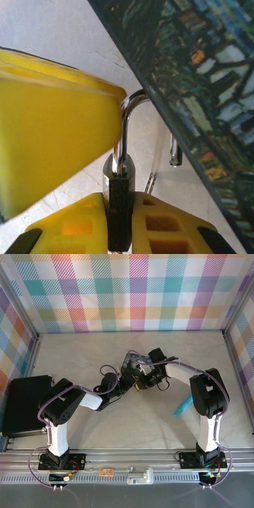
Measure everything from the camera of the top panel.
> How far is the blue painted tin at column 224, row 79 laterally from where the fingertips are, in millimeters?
Right 19 mm.
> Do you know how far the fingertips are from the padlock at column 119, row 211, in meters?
0.017 m.
